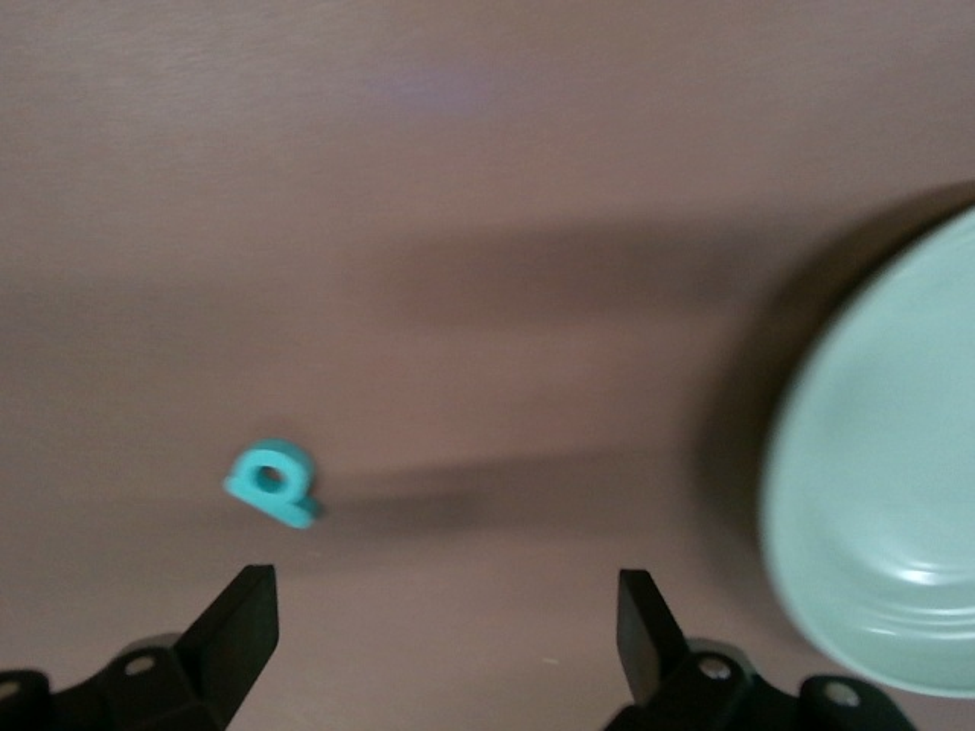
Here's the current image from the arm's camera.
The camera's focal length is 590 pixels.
How far does the green plate near (899, 503) sit to either side of the jaws? 16.3 centimetres right
Determine if the end effector, advanced 2.5 centimetres along its pointing direction, would still be short of the green plate near (899, 503). yes
